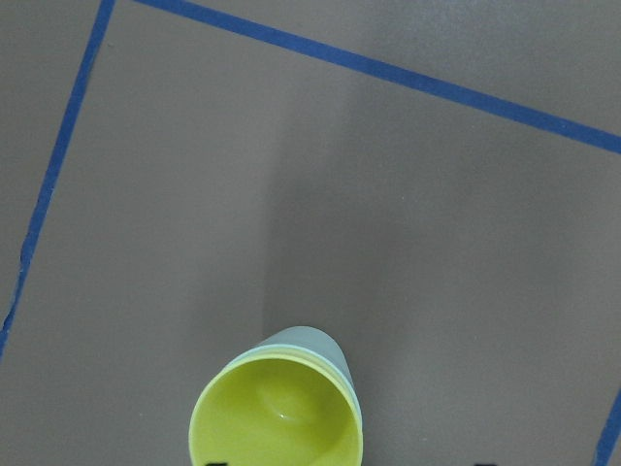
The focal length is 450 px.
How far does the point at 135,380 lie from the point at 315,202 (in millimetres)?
173

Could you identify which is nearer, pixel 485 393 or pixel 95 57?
pixel 485 393

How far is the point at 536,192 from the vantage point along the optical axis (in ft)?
0.906

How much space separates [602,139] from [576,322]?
0.371ft

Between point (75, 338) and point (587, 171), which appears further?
point (75, 338)

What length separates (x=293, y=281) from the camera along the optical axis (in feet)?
0.962

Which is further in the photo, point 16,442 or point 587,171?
point 16,442

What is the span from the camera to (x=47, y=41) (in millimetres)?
307

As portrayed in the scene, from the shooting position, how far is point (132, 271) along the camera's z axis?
0.999ft

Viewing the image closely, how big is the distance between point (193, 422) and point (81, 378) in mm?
152

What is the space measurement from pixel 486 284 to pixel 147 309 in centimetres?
22.3

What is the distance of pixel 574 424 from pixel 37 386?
0.360 metres

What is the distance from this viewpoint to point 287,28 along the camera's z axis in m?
0.290

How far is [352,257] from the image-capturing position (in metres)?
0.289

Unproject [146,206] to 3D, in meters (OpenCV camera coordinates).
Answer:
(-0.111, -0.017, 0.302)

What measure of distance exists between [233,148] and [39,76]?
5.77 inches

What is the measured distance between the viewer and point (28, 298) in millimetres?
313

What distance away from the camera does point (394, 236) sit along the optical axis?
0.286 metres

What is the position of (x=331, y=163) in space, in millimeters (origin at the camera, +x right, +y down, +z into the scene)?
(13, -44, 289)

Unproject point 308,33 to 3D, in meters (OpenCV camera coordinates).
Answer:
(-0.002, -0.127, 0.288)

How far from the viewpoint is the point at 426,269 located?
28.4 cm
